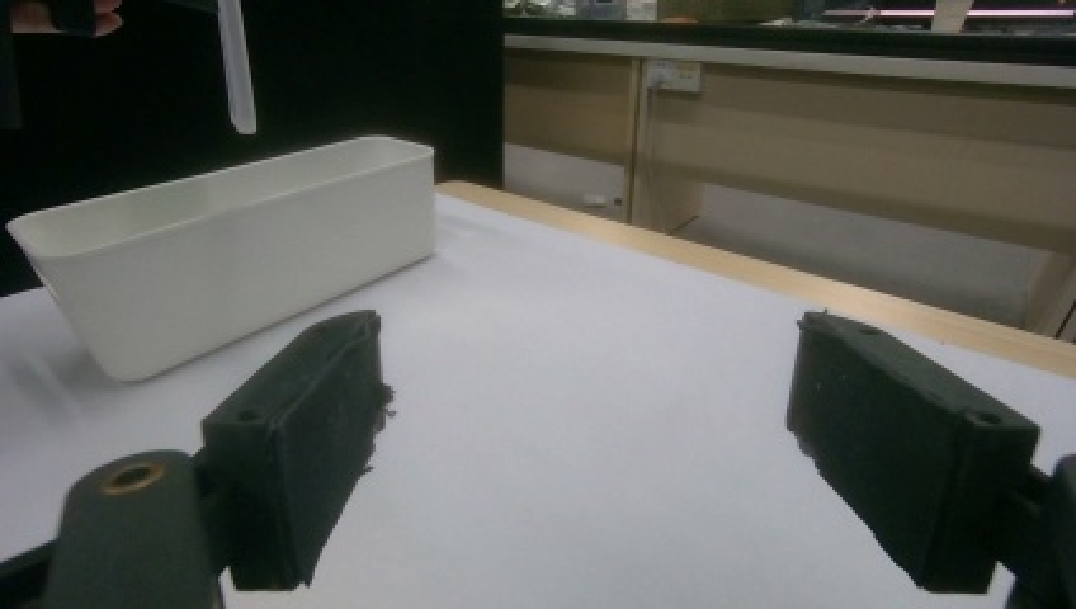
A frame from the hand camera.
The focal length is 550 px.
does moving the wall socket to the long white bin seen at (176, 262) mean bringing it closer to the camera or farther from the camera?
Options: farther | closer
closer
Imagine someone sliding the long white bin seen at (176, 262) over to the wall socket. Right or left, in the image?
Options: left | right
right
can you tell me if the wall socket is down or up from the long white bin seen at (176, 262) in the picture?
Options: down | up
up
